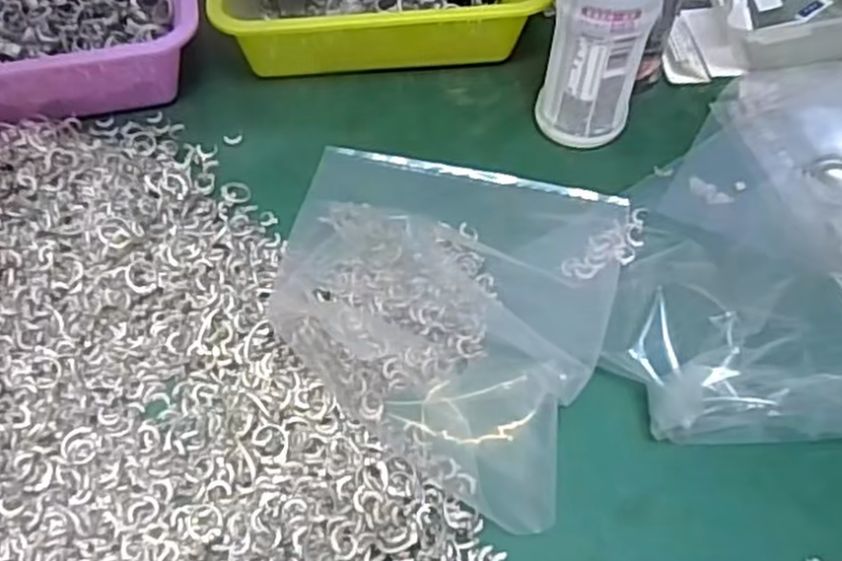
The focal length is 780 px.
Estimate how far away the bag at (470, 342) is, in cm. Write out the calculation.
Edge pixels: (590, 190), (494, 525)
Actual span ≈ 21.6 cm
Span in the image = √((590 - 494)² + (525 - 190)²) = 348 px
Depth = focal length · actual span / span in the image = 780 · 21.6 / 348 = 48.4 cm
